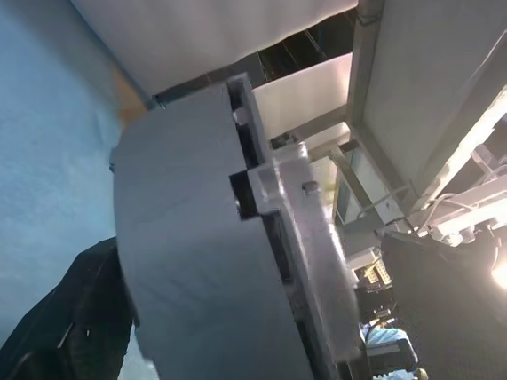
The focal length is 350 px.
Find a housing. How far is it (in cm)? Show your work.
Location: (206, 289)
Edge pixels: (126, 284), (337, 238)
Apparent size = √((337 − 126)² + (284 − 238)²) = 216 px
Actual size ≈ 4.2 cm
Depth = focal length × actual size ÷ apparent size = 350 × 4.2 ÷ 216 = 6.8 cm
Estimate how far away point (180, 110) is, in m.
0.077
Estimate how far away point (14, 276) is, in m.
0.181
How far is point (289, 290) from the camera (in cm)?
6.6
